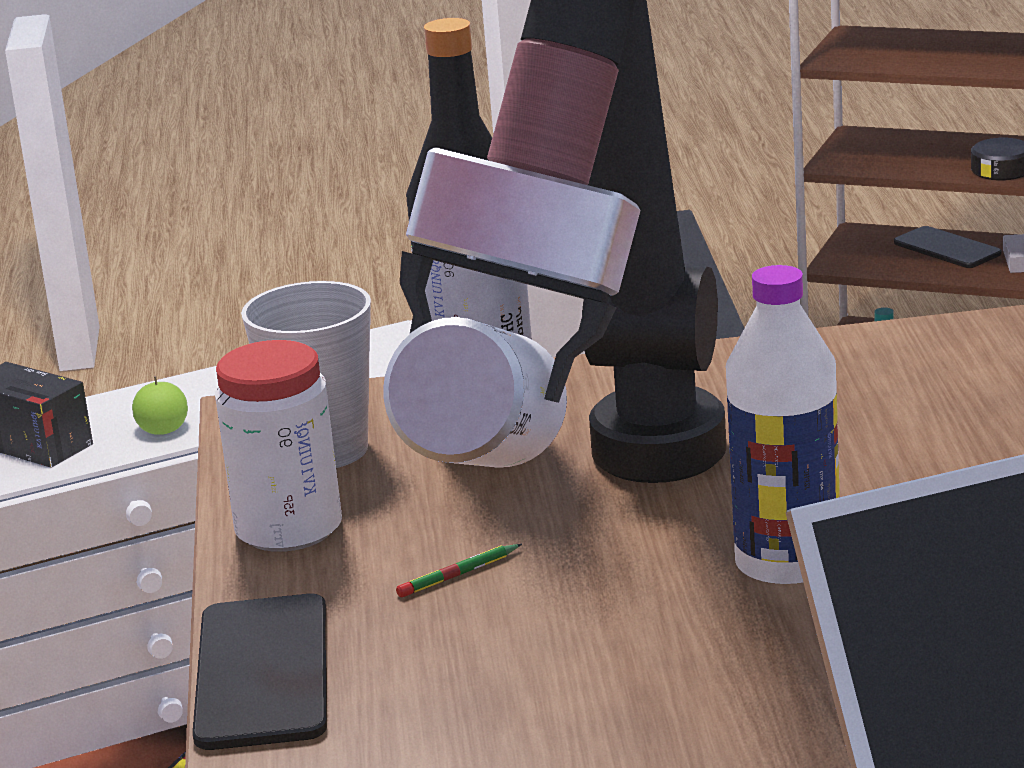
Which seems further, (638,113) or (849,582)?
(638,113)

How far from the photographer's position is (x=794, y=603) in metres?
1.547

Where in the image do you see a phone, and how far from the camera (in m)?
(261, 672), 1.507 m

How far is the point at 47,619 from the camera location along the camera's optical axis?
273.8cm

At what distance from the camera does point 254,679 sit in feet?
4.922

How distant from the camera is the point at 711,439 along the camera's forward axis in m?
1.705

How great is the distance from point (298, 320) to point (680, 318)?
0.290 m

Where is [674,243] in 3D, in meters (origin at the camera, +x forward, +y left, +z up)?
(1.644, -0.105, 0.091)

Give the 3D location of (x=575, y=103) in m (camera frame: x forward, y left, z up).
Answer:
(1.319, -0.033, 0.145)

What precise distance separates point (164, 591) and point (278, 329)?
1.055m

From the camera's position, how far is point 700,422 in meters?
1.703

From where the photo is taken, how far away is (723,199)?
174.81 inches

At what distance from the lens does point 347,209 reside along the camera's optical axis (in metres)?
4.543

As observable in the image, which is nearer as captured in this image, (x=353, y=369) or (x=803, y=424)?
(x=803, y=424)

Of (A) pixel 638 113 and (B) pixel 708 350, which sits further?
(B) pixel 708 350

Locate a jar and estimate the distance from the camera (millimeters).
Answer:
[277, 445], 1621 millimeters

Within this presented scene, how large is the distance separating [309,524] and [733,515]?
277 millimetres

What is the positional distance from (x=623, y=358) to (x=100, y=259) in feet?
9.351

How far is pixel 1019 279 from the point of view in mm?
3602
